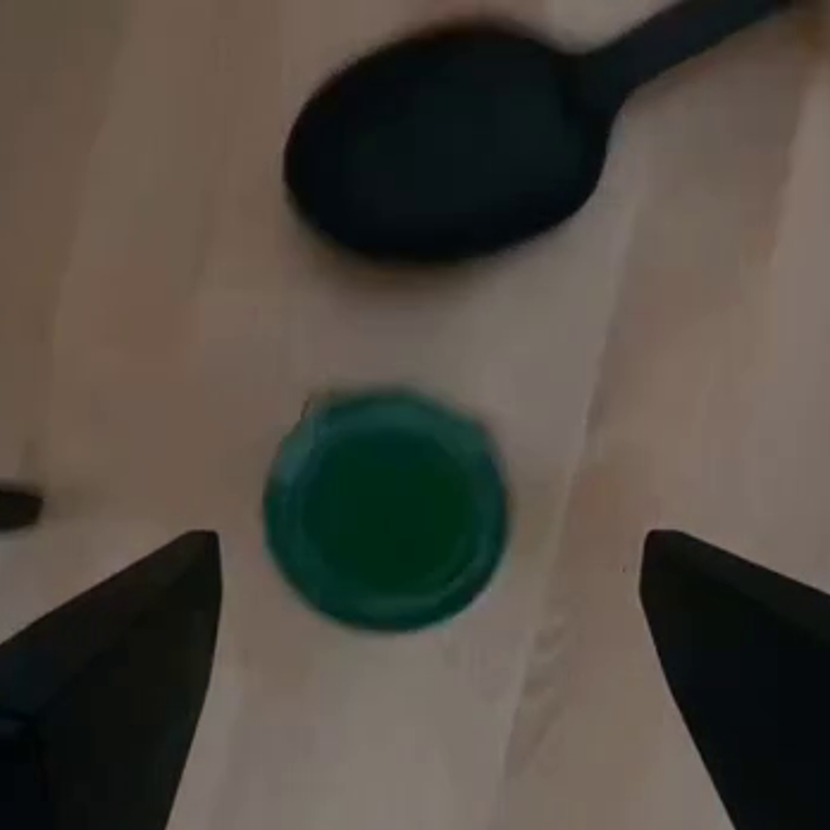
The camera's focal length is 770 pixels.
1. Please report the distance between the lens and the green lid seen at column 387, row 490.
134 mm
2. How far past the fingertips, in the pointing direction, is the black spoon seen at column 444, row 153?
133 mm
3. How much do the fingers need to go left or right to get in line with the black spoon seen at column 444, row 153?
12 mm to the right
